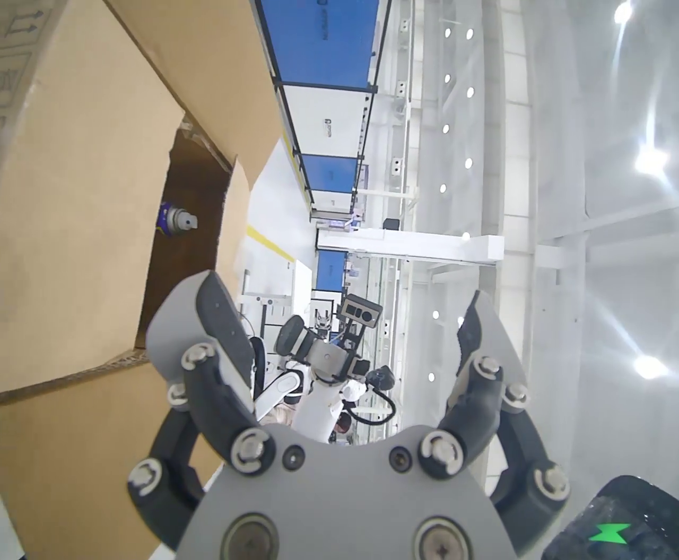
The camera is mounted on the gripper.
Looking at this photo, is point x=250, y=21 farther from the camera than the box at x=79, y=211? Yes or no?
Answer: yes
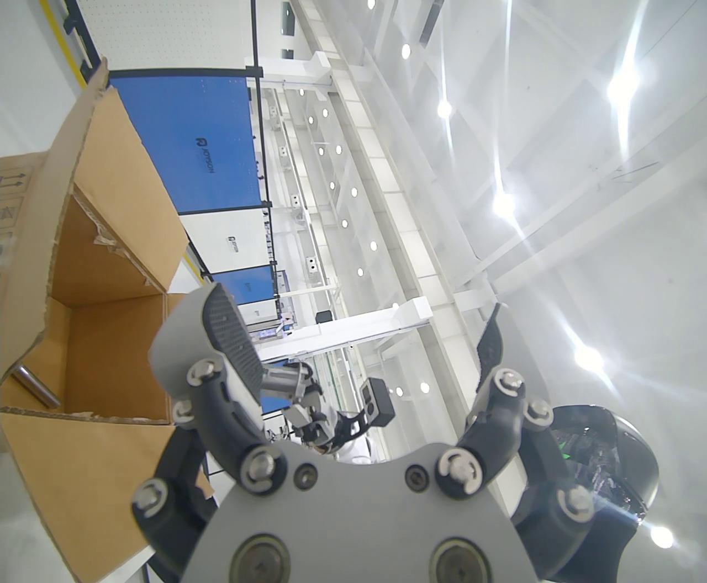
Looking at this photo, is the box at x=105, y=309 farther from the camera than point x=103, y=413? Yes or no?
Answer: yes
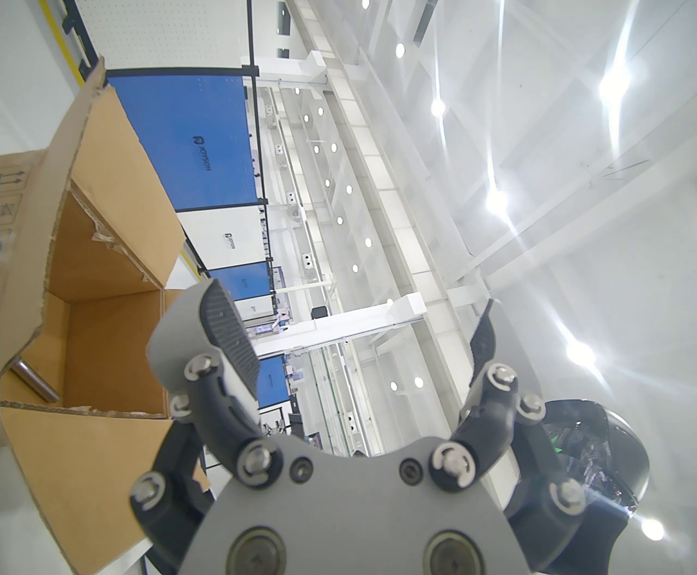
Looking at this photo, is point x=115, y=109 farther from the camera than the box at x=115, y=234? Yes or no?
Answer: no
